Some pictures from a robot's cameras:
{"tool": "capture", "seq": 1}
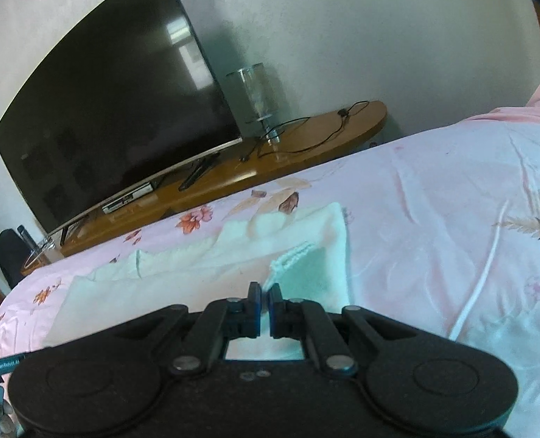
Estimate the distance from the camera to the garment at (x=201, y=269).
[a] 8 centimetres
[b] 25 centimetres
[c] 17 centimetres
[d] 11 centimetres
b
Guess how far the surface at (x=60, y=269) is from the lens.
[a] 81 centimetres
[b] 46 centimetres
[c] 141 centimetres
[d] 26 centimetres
b
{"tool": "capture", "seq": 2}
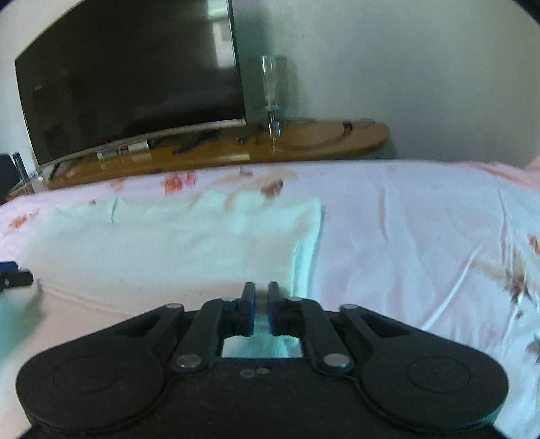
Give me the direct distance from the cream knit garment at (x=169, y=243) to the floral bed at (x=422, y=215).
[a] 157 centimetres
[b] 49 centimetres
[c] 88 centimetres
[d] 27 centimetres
d
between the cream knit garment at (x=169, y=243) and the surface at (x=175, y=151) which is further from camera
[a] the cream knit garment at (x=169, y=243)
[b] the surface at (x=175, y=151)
b
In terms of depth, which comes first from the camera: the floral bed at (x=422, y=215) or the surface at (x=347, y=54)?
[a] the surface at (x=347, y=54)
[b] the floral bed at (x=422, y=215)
b
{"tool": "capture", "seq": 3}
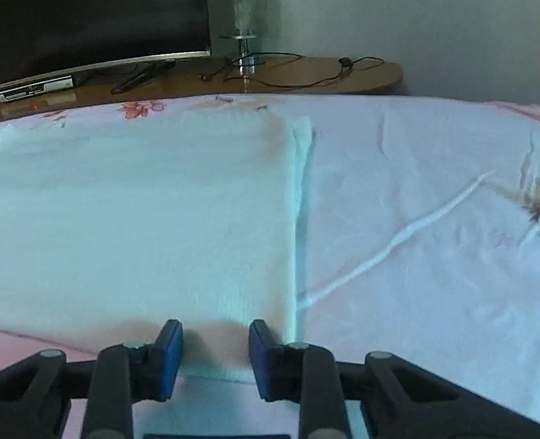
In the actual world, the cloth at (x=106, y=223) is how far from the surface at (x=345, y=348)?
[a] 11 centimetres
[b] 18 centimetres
b
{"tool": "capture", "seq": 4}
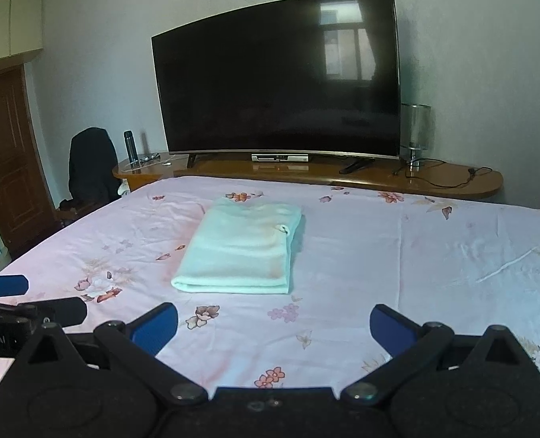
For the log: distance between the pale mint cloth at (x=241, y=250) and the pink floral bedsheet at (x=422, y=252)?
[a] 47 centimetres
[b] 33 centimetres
b
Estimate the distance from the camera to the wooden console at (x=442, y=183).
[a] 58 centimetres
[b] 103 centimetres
b
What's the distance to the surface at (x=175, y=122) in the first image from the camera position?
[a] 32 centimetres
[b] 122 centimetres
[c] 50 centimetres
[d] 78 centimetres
d
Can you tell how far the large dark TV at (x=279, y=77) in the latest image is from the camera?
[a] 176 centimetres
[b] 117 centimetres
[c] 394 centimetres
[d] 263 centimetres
b
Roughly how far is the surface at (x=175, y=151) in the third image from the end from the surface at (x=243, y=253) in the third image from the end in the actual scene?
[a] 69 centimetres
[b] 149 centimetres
a
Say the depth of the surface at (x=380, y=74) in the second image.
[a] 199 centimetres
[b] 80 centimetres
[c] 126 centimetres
b
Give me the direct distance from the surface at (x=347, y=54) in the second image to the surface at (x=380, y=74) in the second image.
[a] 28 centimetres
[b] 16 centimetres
b
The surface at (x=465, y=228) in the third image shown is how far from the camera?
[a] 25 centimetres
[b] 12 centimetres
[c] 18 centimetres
a
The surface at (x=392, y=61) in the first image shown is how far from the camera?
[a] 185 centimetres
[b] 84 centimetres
b
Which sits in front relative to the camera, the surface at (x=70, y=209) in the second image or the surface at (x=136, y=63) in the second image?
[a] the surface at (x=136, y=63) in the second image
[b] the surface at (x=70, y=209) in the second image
b
